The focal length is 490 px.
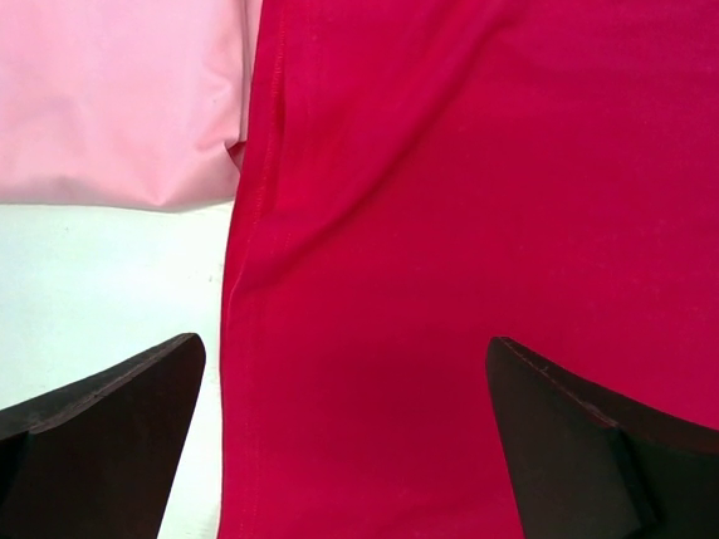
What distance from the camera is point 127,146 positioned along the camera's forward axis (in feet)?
0.958

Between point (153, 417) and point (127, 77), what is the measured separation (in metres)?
0.247

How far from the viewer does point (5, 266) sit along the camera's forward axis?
0.317 m

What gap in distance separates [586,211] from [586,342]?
80 mm

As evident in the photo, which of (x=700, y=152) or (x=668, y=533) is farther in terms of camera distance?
(x=700, y=152)

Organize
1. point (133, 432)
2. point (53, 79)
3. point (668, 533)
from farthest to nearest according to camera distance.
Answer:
point (53, 79) > point (133, 432) > point (668, 533)

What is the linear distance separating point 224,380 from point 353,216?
13.1 centimetres

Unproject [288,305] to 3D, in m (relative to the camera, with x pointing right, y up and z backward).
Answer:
(-0.044, -0.023, -0.304)

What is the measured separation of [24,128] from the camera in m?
0.294

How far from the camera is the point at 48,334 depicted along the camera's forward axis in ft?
1.034

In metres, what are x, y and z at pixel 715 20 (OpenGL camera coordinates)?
(0.215, 0.150, -0.299)

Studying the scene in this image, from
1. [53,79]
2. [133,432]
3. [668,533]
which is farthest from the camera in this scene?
[53,79]

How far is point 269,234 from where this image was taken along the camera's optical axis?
11.51 inches

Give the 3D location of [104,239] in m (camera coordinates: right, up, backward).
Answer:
(-0.163, 0.019, -0.315)

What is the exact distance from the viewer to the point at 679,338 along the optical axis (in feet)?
0.974

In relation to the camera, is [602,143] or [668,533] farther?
[602,143]

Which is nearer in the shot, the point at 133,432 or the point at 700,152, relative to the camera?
the point at 133,432

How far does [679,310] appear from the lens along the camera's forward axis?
0.297 m

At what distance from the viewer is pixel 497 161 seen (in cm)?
30.1

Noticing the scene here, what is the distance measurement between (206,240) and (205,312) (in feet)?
0.149

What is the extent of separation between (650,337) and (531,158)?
13.2cm

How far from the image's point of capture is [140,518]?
10.9 centimetres

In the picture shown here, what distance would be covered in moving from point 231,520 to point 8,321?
0.194 metres
